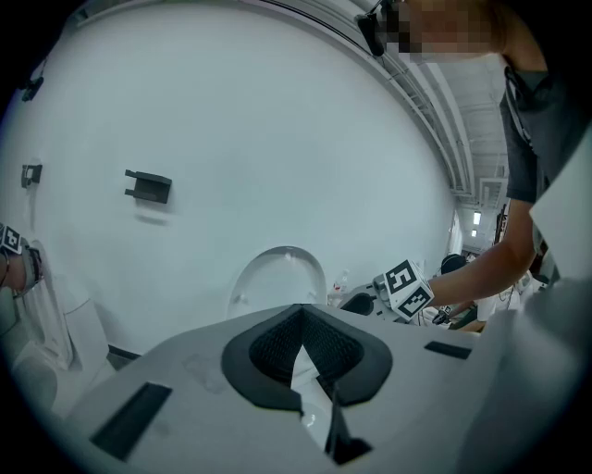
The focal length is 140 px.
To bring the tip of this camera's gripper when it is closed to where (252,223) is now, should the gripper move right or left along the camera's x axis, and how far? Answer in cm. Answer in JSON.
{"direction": "left", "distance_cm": 19.6}

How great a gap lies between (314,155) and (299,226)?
1.172ft

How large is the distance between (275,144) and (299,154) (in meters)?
0.119

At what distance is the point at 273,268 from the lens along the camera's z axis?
1.365 feet

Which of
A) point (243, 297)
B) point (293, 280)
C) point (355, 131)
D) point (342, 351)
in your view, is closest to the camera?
point (342, 351)

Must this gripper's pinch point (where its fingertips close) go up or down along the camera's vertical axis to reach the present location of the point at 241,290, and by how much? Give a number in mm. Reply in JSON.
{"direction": "down", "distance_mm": 97}

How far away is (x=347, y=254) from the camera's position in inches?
32.15

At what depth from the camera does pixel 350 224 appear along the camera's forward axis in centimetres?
78.9

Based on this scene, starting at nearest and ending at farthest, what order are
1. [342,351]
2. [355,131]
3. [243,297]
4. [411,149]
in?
[342,351], [243,297], [355,131], [411,149]

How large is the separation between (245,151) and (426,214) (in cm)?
200.0

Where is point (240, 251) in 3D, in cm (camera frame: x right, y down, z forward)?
(-24.5, 6.4, 57.1)

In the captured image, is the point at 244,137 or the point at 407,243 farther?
the point at 407,243

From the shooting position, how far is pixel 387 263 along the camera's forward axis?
1.043 meters

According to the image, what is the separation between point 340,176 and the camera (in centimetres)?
70.9

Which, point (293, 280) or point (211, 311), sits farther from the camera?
point (211, 311)

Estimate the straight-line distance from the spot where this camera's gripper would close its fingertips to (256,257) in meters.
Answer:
0.287

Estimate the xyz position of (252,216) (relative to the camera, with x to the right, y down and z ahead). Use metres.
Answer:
(-0.191, -0.085, 0.568)

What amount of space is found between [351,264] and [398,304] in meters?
0.703

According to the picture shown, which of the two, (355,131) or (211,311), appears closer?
(211,311)

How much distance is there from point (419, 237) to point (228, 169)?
6.169 feet

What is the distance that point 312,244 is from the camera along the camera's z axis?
703 millimetres

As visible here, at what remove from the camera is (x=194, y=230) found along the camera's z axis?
485mm

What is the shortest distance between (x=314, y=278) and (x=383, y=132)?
114.5cm

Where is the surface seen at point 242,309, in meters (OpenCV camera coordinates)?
(-0.158, 0.211, 0.362)

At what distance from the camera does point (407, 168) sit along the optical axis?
1009 millimetres

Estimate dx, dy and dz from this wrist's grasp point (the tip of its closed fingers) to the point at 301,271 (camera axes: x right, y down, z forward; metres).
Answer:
(0.004, 0.067, 0.359)

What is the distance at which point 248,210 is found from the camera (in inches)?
21.98
